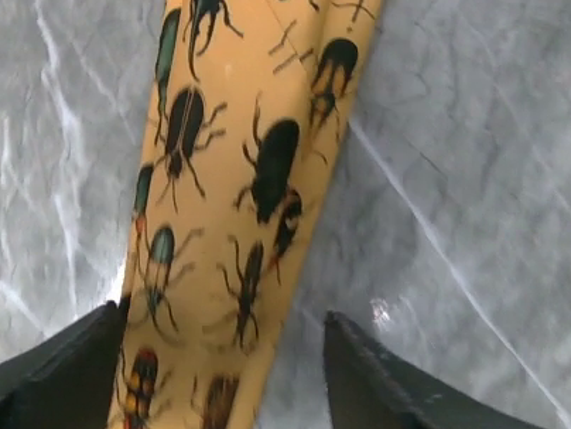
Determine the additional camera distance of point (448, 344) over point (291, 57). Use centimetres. 2.5 cm
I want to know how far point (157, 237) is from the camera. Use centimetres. 13.9 cm
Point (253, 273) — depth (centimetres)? 13.9 cm
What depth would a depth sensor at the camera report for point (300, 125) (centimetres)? 13.7 cm
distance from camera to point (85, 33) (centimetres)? 14.3 cm
